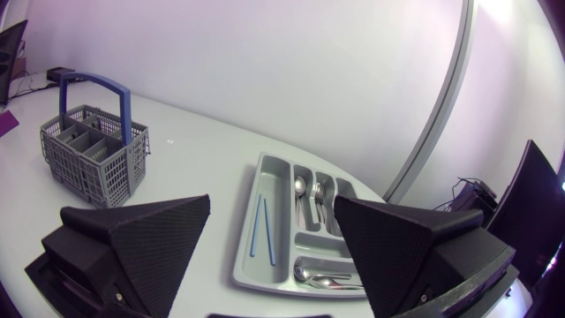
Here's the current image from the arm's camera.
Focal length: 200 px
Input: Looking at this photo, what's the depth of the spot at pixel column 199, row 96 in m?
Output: 0.754
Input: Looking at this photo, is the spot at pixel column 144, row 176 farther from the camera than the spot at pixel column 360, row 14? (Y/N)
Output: N.
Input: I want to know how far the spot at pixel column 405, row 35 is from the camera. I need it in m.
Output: 0.607
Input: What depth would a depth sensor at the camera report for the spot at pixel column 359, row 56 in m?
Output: 0.669
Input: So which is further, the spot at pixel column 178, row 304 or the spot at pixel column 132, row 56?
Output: spot at pixel column 132, row 56
